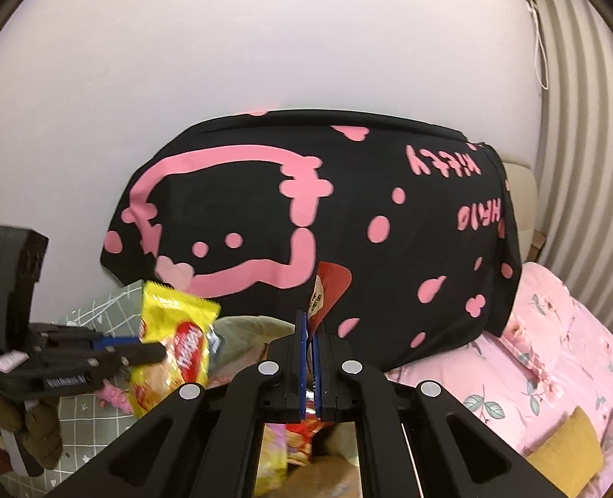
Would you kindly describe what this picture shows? Black robot grippers are handling brightly coloured packets in front of a bed with pink floral bedding and a black and pink Hello Kitty cloth.
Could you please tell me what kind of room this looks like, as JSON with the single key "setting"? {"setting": "bedroom"}
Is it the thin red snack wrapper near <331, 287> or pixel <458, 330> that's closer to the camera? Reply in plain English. The thin red snack wrapper near <331, 287> is in front.
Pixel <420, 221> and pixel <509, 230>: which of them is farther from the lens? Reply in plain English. The more distant is pixel <509, 230>.
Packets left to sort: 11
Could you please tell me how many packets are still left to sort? 11 packets
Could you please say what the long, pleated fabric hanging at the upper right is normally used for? It is a curtain, normally used to cover a window and block light.
